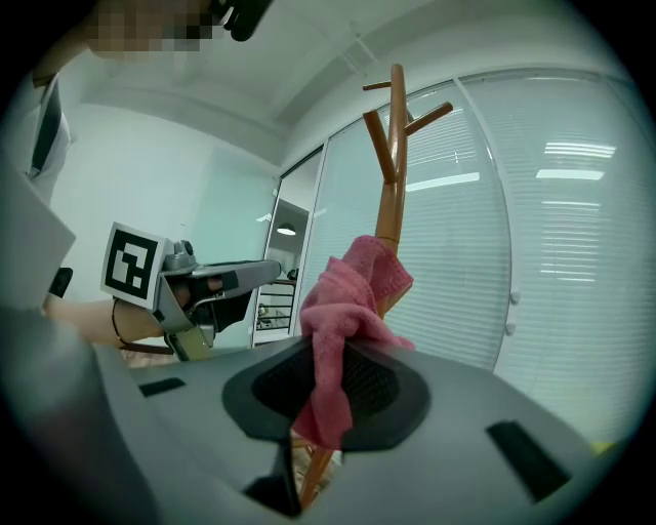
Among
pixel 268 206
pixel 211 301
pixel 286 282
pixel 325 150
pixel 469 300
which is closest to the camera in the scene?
pixel 211 301

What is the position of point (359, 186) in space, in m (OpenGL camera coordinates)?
(0.164, 0.416, -0.791)

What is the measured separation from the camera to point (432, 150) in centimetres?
51.0

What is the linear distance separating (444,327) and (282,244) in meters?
4.013

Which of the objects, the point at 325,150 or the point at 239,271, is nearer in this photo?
the point at 239,271

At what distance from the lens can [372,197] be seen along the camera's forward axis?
72.3 centimetres

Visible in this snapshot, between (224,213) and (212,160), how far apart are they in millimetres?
573

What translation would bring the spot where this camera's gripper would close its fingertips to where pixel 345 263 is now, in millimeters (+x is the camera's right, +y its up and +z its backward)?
(19, 52, -7)

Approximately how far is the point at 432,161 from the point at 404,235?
346 mm

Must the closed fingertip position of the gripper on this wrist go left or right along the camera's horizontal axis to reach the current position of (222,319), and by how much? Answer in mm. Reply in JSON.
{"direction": "left", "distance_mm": 135}

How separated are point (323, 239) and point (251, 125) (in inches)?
74.18

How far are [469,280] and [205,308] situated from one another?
66.4cm

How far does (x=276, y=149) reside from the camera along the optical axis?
1637mm

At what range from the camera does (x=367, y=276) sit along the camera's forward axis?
11.1cm

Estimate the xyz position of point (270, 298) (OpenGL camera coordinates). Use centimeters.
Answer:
(-81.8, -51.2, -203.4)

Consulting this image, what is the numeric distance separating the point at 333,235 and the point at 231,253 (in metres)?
1.097

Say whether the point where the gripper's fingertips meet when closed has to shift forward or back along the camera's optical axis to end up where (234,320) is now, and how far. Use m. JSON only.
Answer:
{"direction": "forward", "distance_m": 0.082}

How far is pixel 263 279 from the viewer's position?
0.644ft

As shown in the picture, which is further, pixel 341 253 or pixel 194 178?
pixel 194 178

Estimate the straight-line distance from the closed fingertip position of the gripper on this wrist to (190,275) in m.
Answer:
0.150

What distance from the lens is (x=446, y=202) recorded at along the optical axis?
0.476m

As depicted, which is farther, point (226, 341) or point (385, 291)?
point (226, 341)

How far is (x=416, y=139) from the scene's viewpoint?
0.559m

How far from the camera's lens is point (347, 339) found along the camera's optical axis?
0.307ft

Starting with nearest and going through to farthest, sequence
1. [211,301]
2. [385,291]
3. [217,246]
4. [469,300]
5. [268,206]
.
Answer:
[385,291] → [211,301] → [469,300] → [217,246] → [268,206]

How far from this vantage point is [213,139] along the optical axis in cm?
111.9

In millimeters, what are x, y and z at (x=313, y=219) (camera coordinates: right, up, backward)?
(-111, 288, -1037)
